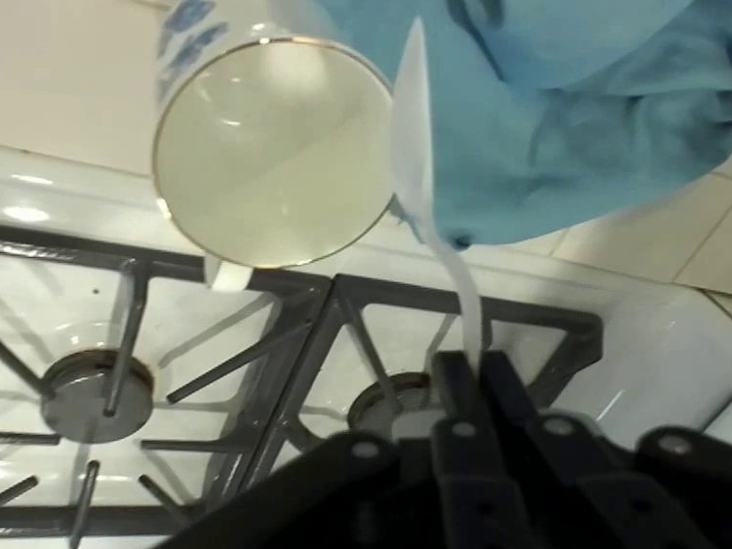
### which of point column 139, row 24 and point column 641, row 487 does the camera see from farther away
point column 139, row 24

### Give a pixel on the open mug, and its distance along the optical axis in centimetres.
column 273, row 155, 24.8 cm

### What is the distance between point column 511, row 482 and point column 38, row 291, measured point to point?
37.3 cm

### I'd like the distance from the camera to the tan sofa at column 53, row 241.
tan sofa not visible

